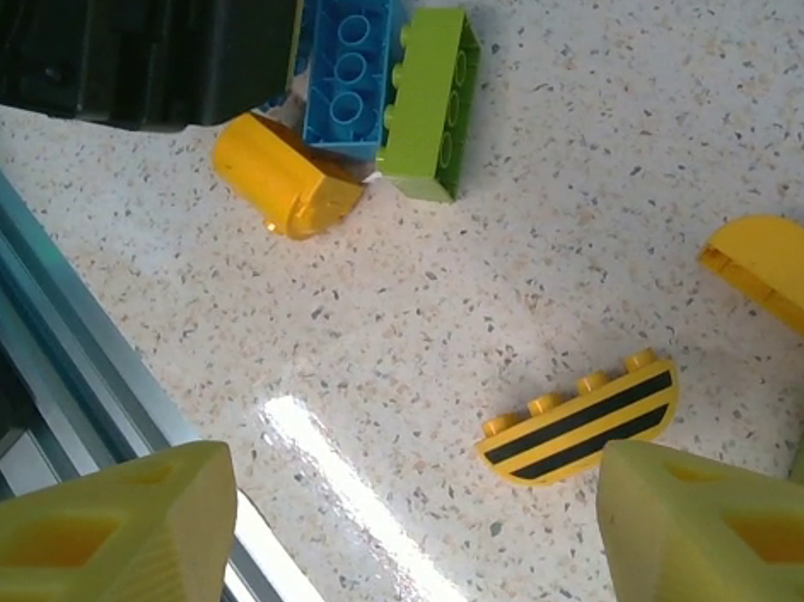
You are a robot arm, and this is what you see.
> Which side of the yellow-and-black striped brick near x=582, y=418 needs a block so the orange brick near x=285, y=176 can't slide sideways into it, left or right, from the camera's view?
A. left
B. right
A
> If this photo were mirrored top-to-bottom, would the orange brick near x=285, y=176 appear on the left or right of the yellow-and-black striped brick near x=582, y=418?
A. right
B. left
B
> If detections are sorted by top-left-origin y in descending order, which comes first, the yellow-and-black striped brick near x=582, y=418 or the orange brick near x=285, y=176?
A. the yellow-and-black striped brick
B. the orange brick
A
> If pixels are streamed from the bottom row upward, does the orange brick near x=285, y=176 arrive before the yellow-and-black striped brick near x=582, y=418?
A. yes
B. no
B
